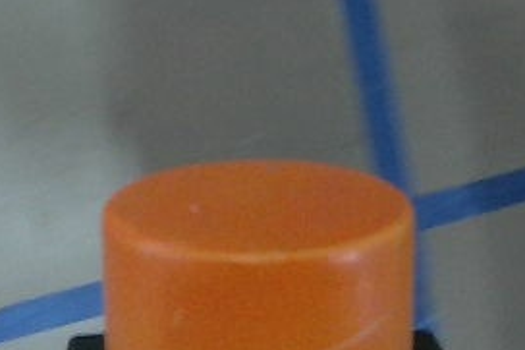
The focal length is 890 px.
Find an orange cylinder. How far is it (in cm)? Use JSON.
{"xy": [261, 275], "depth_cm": 12.0}
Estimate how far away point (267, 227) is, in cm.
13.0
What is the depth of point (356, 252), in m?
0.122
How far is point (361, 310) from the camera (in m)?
0.124
